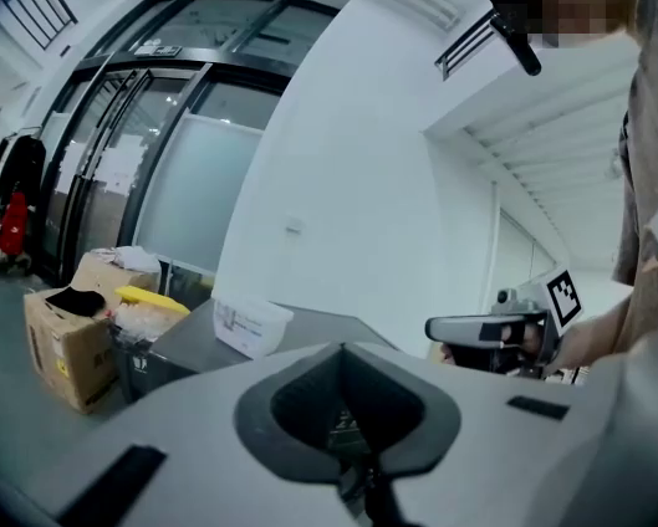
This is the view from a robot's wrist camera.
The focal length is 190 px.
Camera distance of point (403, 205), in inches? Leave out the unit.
50

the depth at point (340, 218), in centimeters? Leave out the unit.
117

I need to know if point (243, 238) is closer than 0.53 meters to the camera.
Nope.

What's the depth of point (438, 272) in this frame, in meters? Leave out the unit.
1.39

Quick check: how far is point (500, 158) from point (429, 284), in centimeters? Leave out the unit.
176

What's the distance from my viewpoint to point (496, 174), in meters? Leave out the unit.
1.57

